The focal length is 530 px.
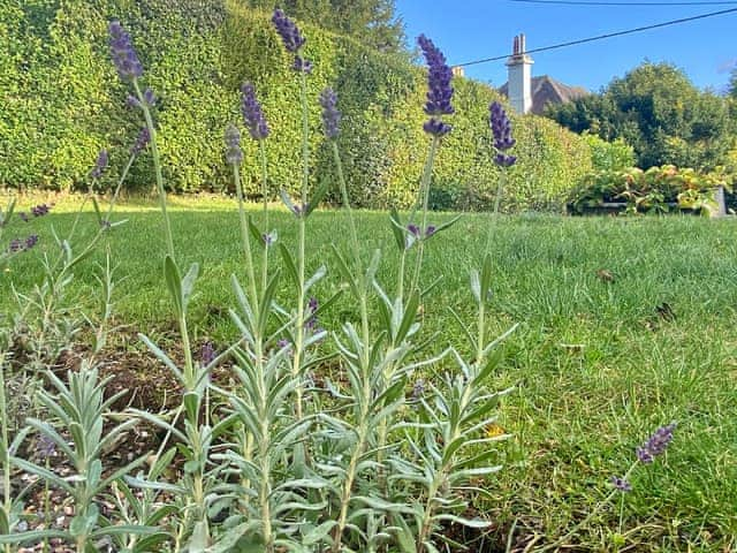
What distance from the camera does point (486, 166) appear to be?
13.3m

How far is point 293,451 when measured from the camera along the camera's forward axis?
1.02m

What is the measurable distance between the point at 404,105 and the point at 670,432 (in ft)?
39.2

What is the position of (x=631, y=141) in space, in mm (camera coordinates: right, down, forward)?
(10560, -5430, 21359)

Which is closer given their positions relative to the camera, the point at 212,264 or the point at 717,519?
the point at 717,519

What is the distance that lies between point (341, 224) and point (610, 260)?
3114 millimetres

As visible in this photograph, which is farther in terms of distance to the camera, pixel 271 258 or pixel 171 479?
pixel 271 258

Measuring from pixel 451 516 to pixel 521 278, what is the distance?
79.7 inches

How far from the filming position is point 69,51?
8.59 metres

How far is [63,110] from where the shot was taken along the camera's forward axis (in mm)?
8625

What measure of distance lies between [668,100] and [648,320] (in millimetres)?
23968

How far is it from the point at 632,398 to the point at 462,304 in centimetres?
98

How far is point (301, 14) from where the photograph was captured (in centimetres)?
2178

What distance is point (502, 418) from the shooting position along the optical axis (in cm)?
141

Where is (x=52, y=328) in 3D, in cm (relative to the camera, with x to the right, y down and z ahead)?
(-96, 16, 162)

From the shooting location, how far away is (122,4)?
908cm

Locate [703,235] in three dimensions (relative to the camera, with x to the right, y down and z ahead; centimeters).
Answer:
(272, -33, 432)

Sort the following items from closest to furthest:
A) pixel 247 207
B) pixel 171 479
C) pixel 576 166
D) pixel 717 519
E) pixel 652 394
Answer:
pixel 717 519 < pixel 171 479 < pixel 652 394 < pixel 247 207 < pixel 576 166

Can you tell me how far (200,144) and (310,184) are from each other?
2254 mm

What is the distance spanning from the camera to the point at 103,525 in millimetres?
887

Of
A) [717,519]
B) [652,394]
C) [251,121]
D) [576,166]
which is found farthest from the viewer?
[576,166]

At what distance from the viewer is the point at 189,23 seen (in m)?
9.60

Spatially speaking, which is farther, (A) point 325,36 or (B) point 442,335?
(A) point 325,36
